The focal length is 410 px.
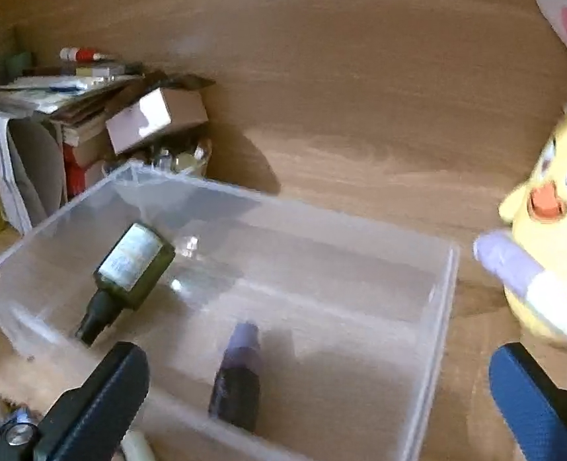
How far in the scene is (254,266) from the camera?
0.315 m

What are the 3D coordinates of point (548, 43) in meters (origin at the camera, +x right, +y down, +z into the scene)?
(0.208, -0.151, 0.250)

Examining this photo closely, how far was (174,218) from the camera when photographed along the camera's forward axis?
32.2 cm

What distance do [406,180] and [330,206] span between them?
0.082 meters

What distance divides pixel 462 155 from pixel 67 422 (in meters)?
0.349

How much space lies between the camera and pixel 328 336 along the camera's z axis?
0.884ft

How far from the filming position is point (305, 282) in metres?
0.301

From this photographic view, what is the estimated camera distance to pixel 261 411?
222 mm

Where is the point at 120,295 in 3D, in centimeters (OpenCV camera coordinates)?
(-10.8, 4.2, 25.3)

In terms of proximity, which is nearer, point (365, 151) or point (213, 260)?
point (213, 260)

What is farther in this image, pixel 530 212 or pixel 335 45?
pixel 335 45

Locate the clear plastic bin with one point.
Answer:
(429,323)

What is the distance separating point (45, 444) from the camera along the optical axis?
0.203ft

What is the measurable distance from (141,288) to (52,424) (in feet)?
0.648

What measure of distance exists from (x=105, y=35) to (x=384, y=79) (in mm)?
304

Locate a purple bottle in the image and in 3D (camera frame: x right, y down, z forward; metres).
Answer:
(238, 377), at (-0.026, 0.080, 0.213)

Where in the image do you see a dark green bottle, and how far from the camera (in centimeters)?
[125,273], 25.4 centimeters

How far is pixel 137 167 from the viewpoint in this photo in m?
0.308

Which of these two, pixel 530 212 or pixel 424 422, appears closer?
pixel 424 422

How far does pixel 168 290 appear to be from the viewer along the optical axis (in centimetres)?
30.6
